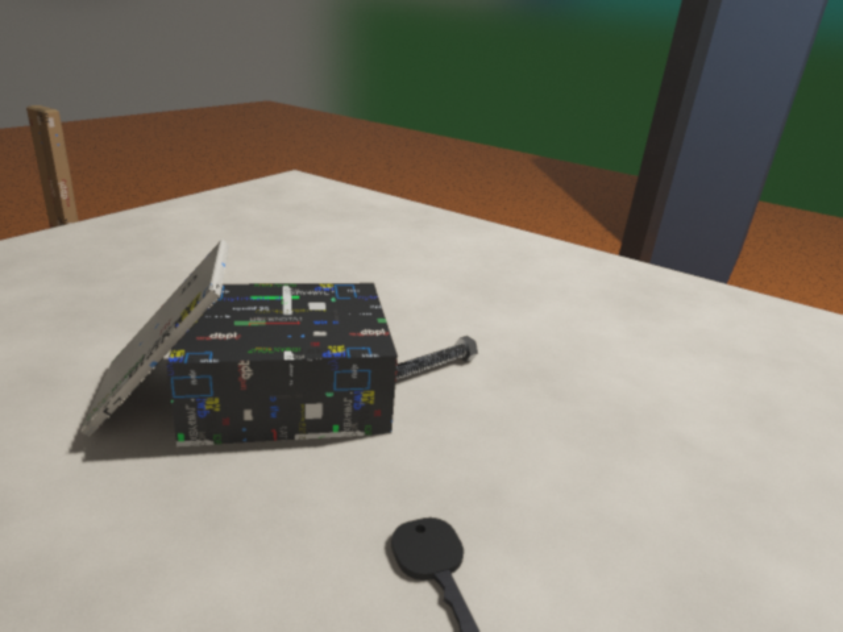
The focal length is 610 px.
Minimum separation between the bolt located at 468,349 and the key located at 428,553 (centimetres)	9.3
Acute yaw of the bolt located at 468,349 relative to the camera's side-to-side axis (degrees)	37
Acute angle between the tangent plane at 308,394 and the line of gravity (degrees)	0
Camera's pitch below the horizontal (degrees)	27
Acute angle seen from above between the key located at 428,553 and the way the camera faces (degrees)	24
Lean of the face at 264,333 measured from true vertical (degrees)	90
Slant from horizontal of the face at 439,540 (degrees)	0
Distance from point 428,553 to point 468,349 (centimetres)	14.0
